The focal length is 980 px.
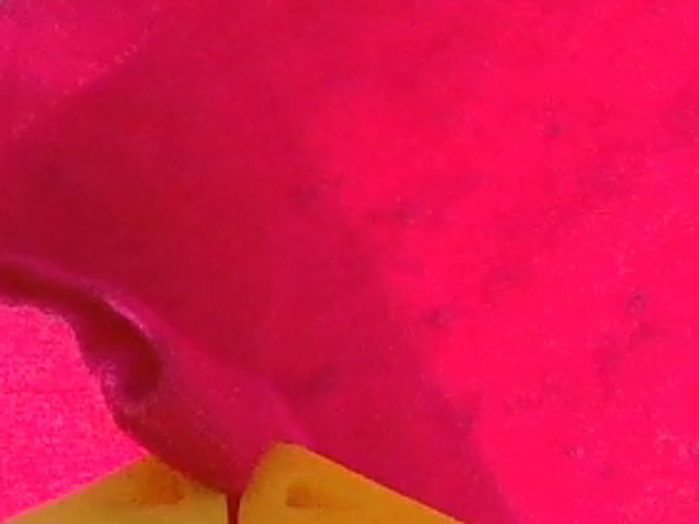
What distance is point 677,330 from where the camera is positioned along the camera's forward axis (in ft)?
0.523

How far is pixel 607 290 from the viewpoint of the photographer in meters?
0.152

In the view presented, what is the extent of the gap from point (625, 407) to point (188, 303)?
73 millimetres

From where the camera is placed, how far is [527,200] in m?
0.141

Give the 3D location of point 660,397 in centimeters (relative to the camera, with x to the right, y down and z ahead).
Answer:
(4.8, 2.0, 16.3)

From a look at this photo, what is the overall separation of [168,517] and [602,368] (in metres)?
0.095

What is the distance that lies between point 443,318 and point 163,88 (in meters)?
0.053

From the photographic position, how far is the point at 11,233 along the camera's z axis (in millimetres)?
116

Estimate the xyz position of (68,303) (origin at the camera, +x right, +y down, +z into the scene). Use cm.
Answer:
(-3.4, 0.5, 11.8)

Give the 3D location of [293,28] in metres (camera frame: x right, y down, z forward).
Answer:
(-0.007, -0.029, 0.119)

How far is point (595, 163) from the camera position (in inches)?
5.61

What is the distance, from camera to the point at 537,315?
149 mm

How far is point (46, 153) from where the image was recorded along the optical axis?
11.4cm

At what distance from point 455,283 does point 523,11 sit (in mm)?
39

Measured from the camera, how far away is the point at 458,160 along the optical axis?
135mm

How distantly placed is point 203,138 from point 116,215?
0.015m

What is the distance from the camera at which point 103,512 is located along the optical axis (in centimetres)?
7.7

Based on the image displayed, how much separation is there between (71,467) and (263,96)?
5.5 centimetres

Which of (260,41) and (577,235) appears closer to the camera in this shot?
(260,41)
